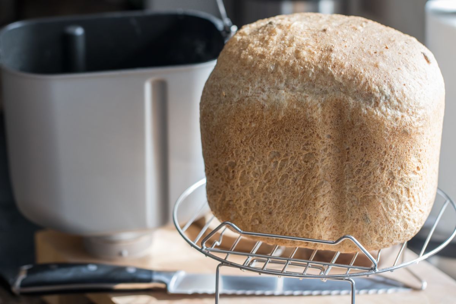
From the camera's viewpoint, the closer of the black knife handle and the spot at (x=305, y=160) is the spot at (x=305, y=160).
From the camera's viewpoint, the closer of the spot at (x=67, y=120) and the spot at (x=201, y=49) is the spot at (x=67, y=120).
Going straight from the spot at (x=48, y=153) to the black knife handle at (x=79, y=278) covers 4.2 inches.
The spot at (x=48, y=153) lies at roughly 26.3 inches from the camera.
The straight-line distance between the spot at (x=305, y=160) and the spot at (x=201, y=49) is 9.5 inches.
